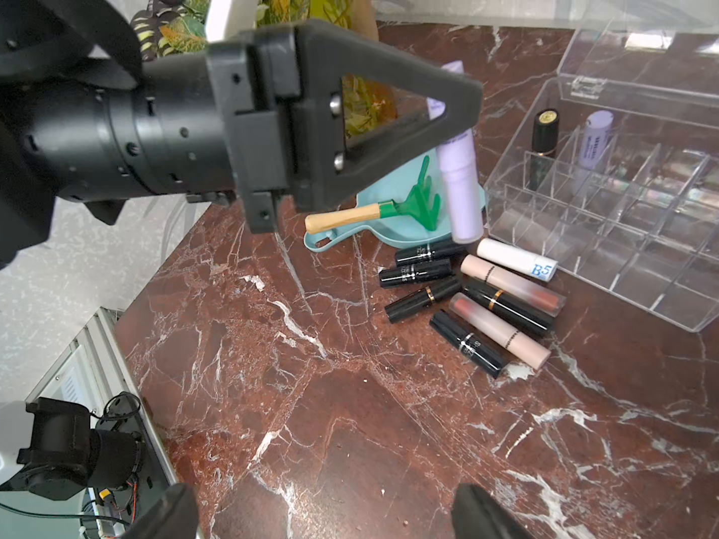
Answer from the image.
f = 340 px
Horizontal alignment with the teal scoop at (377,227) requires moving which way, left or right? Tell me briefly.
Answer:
Right, as far as I can tell.
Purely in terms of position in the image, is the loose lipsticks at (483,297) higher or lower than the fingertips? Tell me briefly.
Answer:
In the image, the loose lipsticks at (483,297) appears higher than the fingertips.
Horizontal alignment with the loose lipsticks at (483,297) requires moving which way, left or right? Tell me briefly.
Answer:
Right, as far as I can tell.
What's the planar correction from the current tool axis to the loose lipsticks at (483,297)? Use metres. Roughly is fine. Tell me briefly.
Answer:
You'd move 0.15 metres to the right and 0.05 metres down.
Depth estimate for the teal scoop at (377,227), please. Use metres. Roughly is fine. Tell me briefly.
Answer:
It's roughly 0.41 metres from the lens.
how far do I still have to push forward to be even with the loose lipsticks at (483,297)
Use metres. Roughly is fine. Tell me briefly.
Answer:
The loose lipsticks at (483,297) are 0.23 metres ahead.
